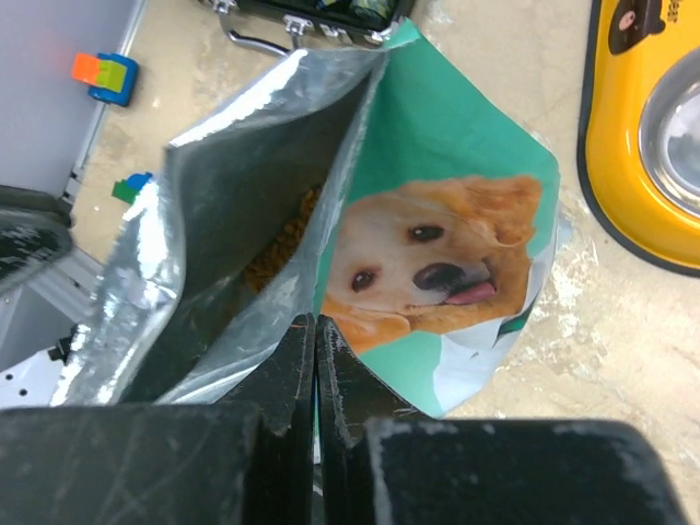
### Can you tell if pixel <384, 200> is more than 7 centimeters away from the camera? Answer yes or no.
Yes.

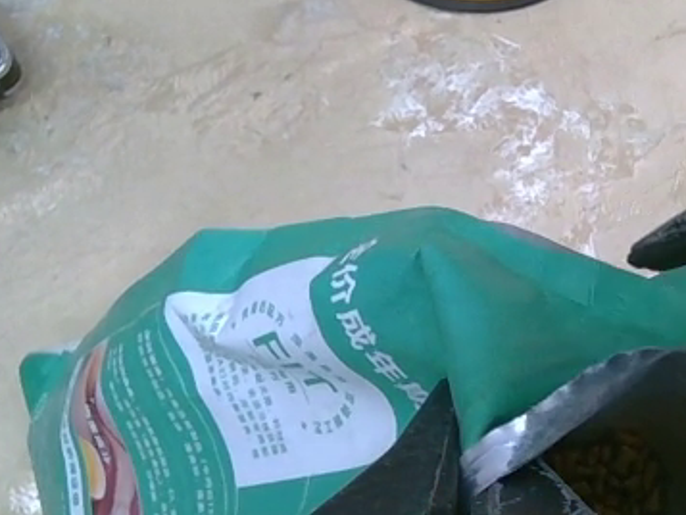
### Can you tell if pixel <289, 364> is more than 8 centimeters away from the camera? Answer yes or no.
Yes.

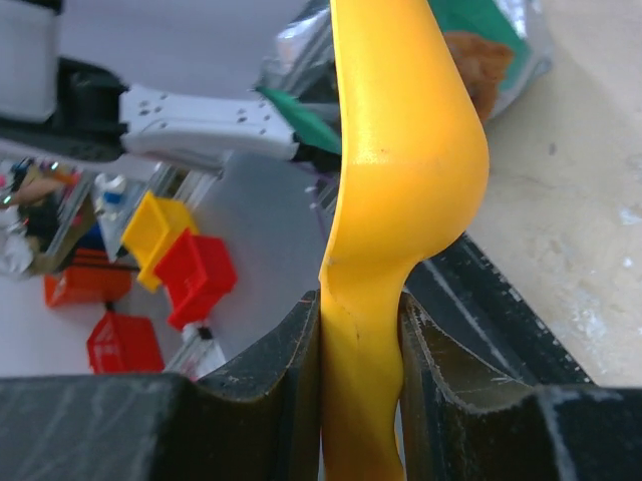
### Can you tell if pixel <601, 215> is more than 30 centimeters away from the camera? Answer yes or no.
Yes.

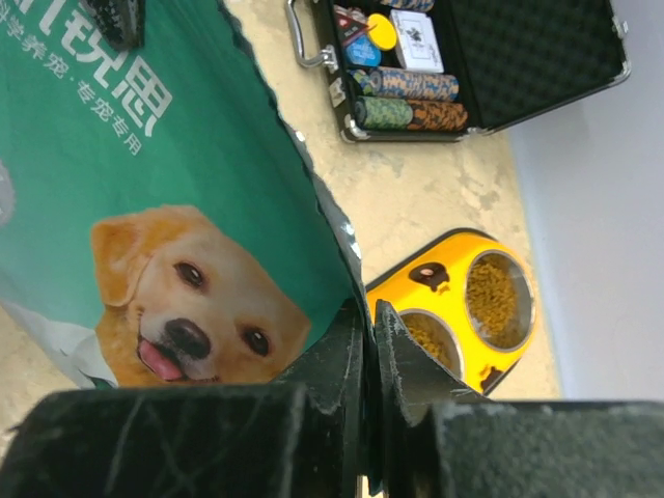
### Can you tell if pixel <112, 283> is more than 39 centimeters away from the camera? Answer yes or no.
No.

